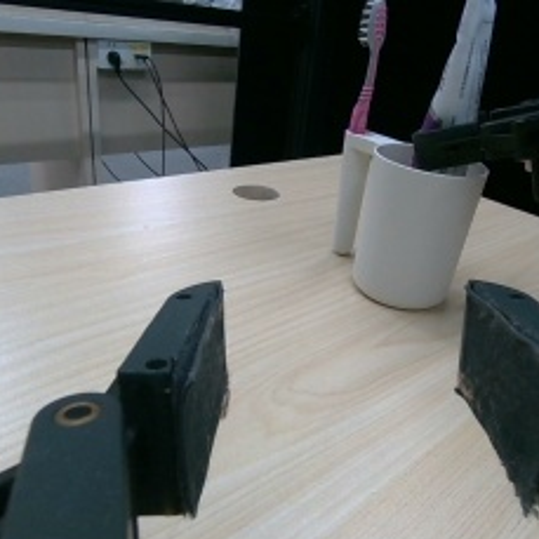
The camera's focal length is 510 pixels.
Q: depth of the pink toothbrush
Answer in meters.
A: roughly 0.365 m
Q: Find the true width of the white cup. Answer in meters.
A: roughly 0.068 m
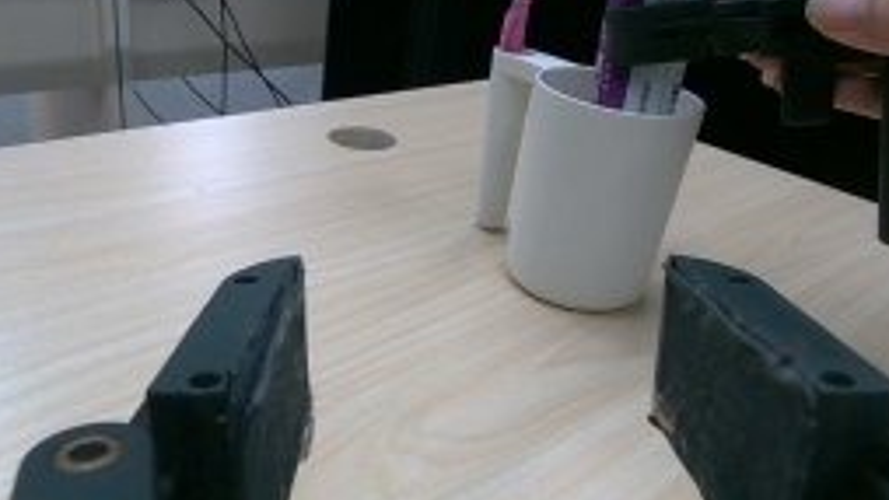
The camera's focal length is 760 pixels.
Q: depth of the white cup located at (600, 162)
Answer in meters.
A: roughly 0.312 m
